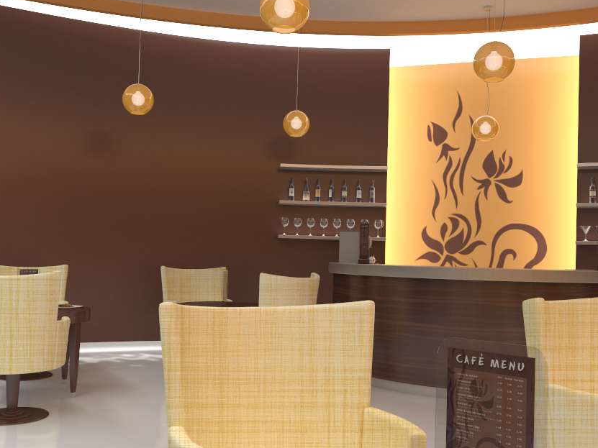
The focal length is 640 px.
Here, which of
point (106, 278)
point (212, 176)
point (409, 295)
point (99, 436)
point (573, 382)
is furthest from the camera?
point (212, 176)

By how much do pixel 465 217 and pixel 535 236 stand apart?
0.90 metres

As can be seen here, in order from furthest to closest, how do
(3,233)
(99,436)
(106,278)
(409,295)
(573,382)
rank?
1. (106,278)
2. (3,233)
3. (409,295)
4. (99,436)
5. (573,382)

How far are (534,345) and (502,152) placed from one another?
6.19m

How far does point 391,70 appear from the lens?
887cm

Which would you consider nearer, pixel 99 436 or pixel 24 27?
pixel 99 436

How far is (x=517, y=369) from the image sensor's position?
110 cm

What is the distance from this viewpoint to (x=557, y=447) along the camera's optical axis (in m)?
2.49

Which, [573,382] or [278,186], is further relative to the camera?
[278,186]

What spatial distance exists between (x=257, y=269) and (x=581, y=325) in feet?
17.4

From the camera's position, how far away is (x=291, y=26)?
377 centimetres

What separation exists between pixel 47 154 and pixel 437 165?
4891 millimetres

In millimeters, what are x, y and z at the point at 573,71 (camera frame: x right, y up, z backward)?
(3487, 1933, -8182)

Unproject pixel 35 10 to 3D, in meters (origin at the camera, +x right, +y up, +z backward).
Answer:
(-3.00, 2.43, -7.32)

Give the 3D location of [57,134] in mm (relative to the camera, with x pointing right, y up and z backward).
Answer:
(-2722, 1014, -7218)

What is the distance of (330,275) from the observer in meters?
7.99

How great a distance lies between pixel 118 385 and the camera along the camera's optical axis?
5.48 m

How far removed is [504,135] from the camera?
8.38 m

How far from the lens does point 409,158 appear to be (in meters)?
8.72

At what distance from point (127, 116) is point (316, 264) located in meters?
2.90

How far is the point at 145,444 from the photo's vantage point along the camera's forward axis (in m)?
3.79

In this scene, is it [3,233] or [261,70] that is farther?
[261,70]

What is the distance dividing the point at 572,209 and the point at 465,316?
3.63 meters
